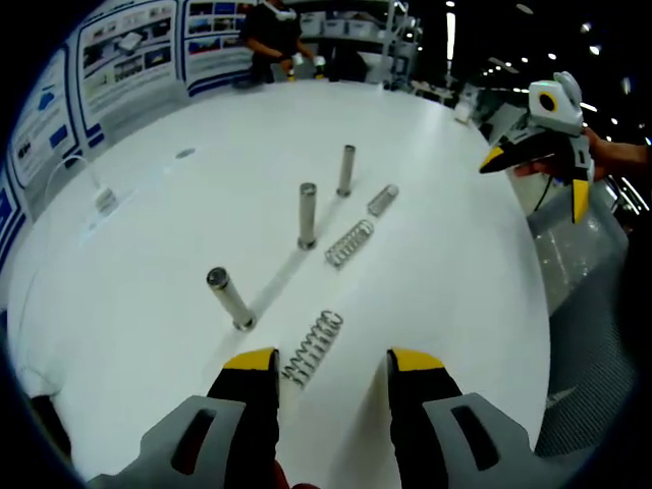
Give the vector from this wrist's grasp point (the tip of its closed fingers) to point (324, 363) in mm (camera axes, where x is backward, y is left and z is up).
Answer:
(-8, 7, -13)

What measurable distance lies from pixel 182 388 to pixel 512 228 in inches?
16.61

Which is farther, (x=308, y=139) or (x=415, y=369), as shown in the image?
(x=308, y=139)

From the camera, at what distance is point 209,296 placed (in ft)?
0.47

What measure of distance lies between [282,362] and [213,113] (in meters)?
0.68

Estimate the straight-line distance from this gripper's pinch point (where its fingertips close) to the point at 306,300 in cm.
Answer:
4.7

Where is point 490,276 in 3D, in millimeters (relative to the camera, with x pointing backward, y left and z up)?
(-178, -168, -28)

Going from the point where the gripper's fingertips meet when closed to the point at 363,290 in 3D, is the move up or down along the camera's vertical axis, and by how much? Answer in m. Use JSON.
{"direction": "up", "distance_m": 0.027}

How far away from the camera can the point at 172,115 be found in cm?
54.8

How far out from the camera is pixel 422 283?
0.17 m

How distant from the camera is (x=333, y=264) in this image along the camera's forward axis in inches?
6.85

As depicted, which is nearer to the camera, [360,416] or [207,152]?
[360,416]

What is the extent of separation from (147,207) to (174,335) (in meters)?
0.19

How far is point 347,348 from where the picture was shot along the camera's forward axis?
0.429ft

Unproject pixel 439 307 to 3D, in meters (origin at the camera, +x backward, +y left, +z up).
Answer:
(-0.155, -0.089, -0.047)

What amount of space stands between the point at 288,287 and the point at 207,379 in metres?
0.09

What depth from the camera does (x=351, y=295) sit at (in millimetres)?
157

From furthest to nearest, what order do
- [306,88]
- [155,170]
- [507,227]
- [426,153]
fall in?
1. [306,88]
2. [426,153]
3. [155,170]
4. [507,227]

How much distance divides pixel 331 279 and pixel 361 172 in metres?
0.17

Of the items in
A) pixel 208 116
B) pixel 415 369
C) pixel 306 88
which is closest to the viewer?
pixel 415 369

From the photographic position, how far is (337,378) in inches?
4.62

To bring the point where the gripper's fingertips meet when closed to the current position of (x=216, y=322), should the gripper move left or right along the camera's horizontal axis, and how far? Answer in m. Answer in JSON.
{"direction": "left", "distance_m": 0.083}

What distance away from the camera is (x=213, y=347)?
0.392ft

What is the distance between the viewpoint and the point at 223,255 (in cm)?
17.0

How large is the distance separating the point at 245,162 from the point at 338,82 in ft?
4.33

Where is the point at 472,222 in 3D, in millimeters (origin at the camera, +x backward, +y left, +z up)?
(-232, -183, 34)
